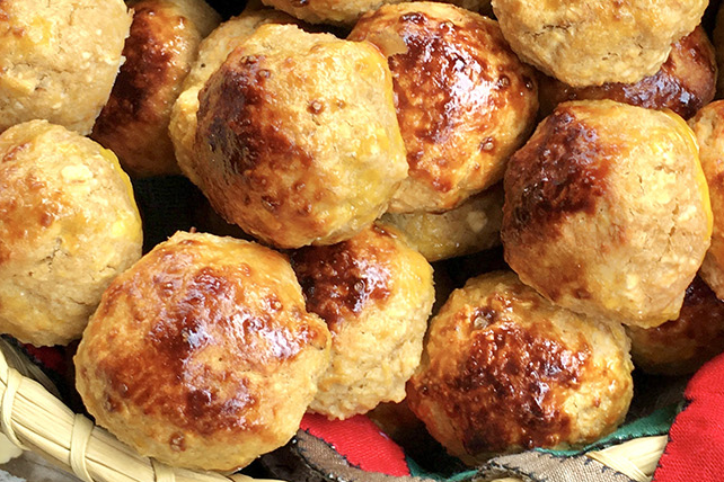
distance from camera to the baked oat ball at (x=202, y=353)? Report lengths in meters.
0.220 m.
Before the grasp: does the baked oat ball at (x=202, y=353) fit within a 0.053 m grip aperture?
Yep.
